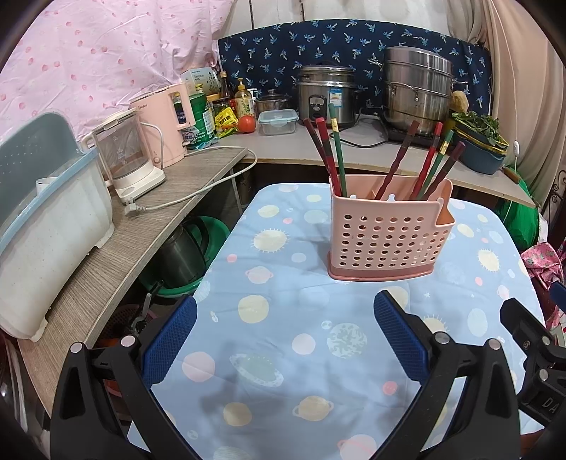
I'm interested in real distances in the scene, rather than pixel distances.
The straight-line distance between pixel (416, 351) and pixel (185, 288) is fifty-seven centimetres.
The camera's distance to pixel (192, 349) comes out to twenty-five centimetres.
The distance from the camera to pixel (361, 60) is seventy-five centimetres.
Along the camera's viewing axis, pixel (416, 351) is six centimetres out.
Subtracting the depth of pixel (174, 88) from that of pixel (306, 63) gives thirty-six centimetres.
